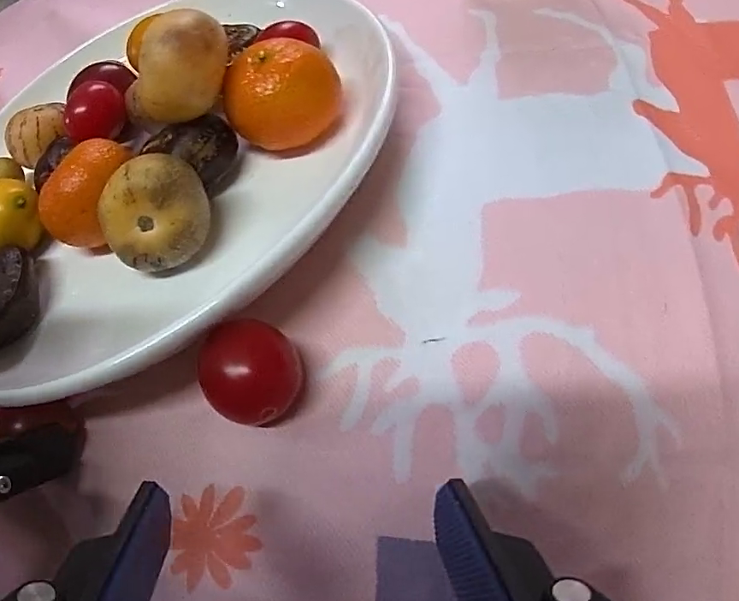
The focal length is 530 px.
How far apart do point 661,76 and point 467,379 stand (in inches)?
6.43

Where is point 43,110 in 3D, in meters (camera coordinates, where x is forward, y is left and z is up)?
(0.223, 0.164, 0.105)

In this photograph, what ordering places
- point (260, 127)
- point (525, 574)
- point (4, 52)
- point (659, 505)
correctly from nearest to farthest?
1. point (525, 574)
2. point (659, 505)
3. point (260, 127)
4. point (4, 52)

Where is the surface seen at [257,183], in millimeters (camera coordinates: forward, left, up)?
(200, 43, 46)

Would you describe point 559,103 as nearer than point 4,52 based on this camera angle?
Yes

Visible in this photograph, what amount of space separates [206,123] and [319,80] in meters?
0.047

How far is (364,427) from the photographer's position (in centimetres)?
15.0

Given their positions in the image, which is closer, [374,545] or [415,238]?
[374,545]

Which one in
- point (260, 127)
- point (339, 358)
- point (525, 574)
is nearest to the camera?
point (525, 574)

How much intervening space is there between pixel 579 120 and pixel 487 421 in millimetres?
125

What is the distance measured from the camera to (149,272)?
187 millimetres

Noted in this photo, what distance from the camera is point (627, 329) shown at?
0.477 ft

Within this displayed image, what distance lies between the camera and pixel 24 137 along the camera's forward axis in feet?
0.706

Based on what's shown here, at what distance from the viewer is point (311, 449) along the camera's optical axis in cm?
14.9

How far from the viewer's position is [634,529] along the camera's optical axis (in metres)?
0.119

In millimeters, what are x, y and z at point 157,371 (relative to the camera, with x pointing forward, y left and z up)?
(172, 74, -24)

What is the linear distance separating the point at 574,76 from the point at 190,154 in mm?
162

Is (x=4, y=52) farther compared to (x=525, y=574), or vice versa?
(x=4, y=52)

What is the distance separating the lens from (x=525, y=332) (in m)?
0.153

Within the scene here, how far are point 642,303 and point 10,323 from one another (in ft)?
0.738

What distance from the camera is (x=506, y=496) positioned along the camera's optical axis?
131 mm

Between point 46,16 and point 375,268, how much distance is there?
450mm

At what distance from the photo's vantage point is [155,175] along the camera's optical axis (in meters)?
0.158
